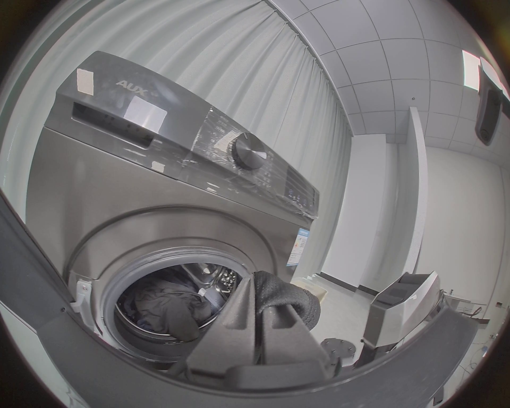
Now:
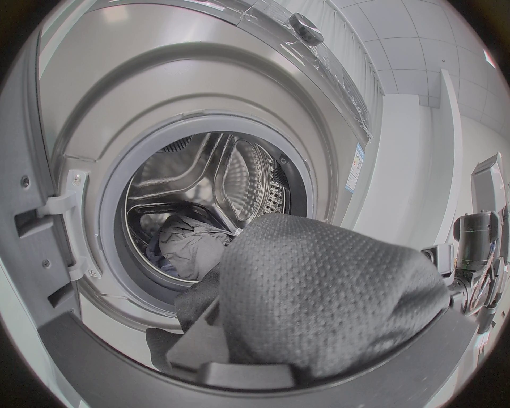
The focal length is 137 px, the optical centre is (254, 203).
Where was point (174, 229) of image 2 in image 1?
[147, 290]
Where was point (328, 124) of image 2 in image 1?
[265, 231]
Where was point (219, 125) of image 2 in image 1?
[173, 262]
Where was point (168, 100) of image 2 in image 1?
[137, 247]
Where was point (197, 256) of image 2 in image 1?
[167, 315]
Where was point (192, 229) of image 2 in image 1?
[162, 291]
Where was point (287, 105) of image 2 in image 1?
[225, 231]
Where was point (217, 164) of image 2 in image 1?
hidden
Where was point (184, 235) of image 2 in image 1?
[155, 295]
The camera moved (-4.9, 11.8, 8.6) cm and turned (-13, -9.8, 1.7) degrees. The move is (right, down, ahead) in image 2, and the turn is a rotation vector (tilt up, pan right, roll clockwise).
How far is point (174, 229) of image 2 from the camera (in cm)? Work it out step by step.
Match in image 1: (147, 290)
Lens distortion: too large to triangulate
Depth ≈ 29.7 cm
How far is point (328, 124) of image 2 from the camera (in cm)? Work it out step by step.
Match in image 1: (265, 231)
Lens distortion: too large to triangulate
Depth ≈ 18.5 cm
